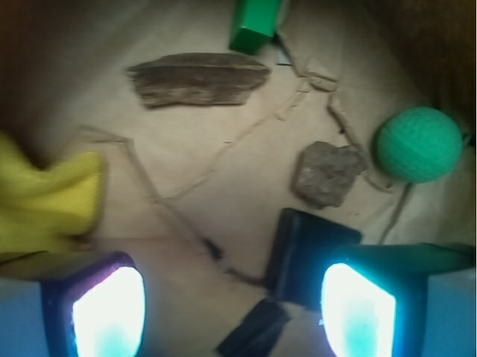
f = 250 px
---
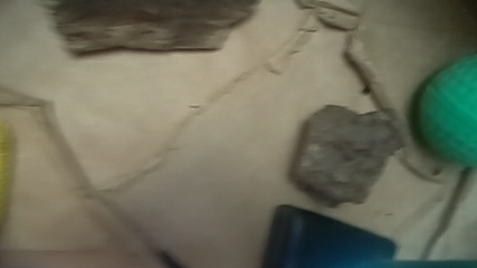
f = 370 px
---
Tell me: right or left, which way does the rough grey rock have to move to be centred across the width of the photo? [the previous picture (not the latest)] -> Left
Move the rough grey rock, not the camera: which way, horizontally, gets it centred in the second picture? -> Left
